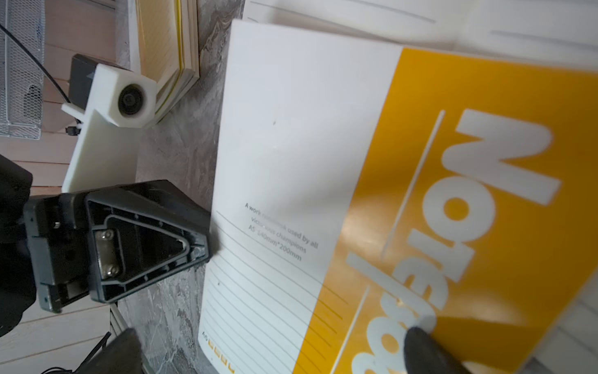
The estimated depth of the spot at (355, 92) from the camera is 0.10 m.
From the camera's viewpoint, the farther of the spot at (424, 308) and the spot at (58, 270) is the spot at (58, 270).
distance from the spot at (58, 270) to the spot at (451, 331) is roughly 0.20 m
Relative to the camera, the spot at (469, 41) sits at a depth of 0.09 m.
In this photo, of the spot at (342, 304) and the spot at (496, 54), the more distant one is the spot at (342, 304).
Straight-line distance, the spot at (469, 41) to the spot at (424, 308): 0.08 m.
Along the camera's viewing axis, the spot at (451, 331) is 0.09 m out.
